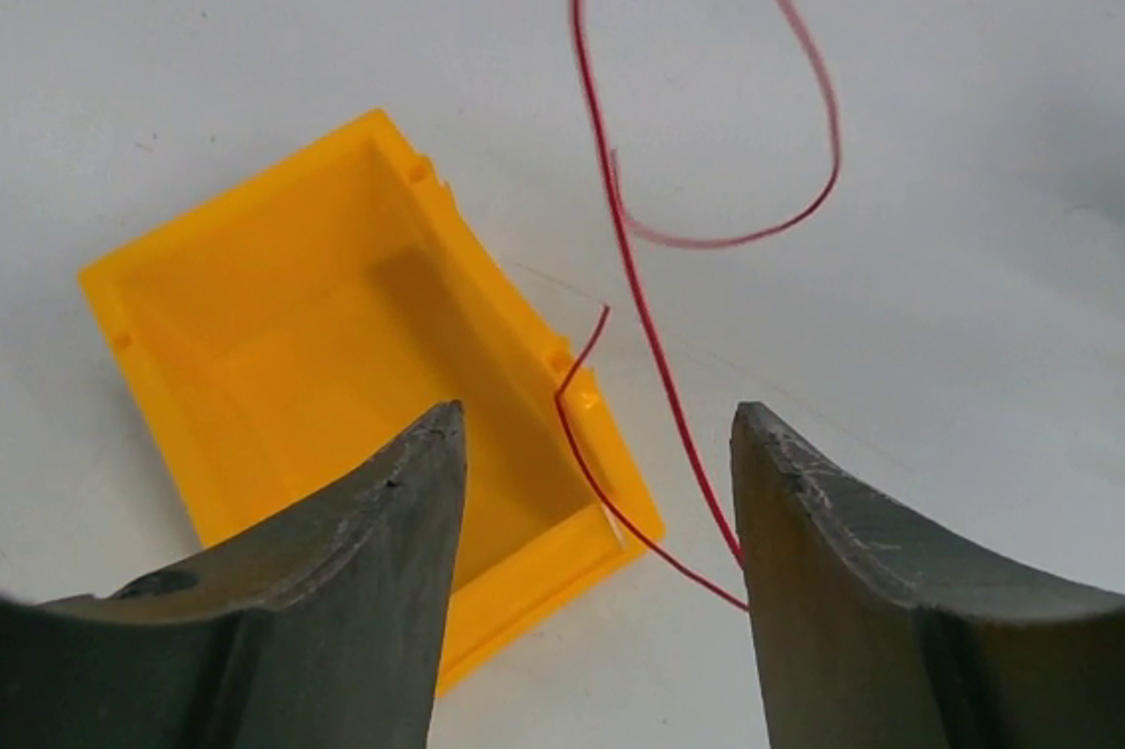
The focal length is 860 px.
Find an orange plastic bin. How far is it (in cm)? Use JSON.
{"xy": [313, 310], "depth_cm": 36.1}
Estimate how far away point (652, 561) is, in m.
0.32
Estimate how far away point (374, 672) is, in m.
0.09
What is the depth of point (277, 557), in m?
0.08
